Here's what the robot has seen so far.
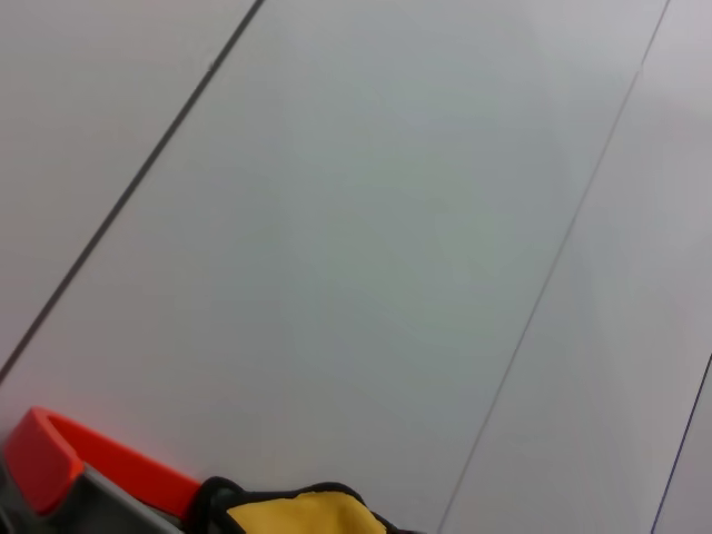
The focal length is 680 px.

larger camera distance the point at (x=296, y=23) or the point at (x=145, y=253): The point at (x=296, y=23).
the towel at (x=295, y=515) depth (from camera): 465 millimetres.
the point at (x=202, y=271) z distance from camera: 445 millimetres.
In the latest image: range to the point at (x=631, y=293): 808 millimetres.
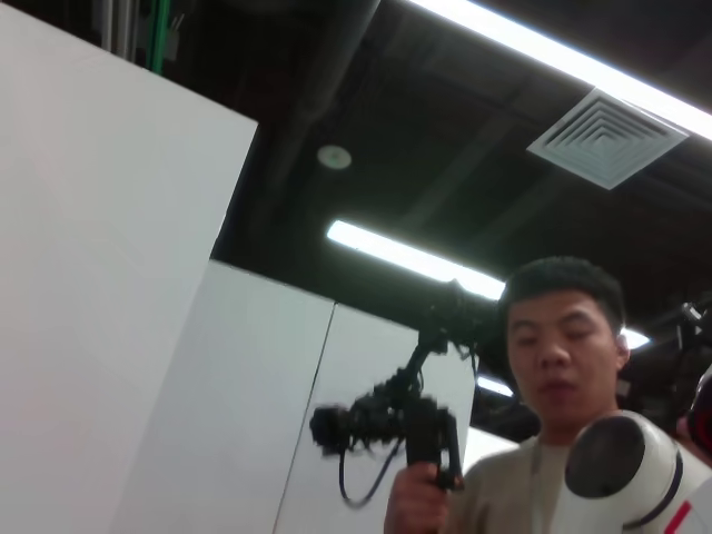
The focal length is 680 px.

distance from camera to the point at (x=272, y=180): 3814 millimetres.
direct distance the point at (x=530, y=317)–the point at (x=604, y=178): 2565 millimetres.
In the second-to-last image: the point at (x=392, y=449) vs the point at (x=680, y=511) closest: The point at (x=392, y=449).
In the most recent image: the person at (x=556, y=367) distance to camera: 897 millimetres.
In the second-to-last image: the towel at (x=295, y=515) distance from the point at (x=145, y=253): 204 millimetres.
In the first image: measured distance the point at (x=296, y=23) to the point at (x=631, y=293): 530 millimetres.
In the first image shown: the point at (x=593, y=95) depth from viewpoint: 752 millimetres.
